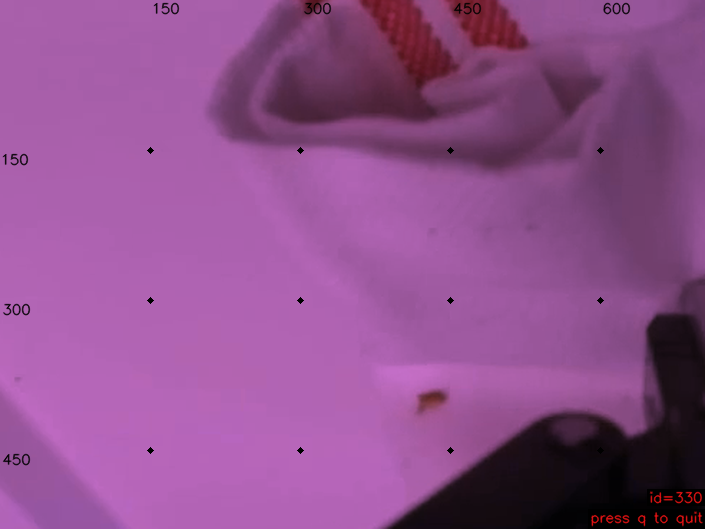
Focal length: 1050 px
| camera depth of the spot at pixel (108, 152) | 34cm |
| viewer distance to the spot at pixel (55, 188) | 35cm |
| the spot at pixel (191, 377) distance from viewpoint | 38cm |
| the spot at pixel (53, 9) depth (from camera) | 32cm |
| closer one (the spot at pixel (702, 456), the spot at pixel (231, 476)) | the spot at pixel (702, 456) |
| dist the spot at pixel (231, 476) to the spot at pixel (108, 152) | 13cm |
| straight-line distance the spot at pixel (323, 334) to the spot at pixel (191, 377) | 6cm |
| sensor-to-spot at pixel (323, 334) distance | 34cm |
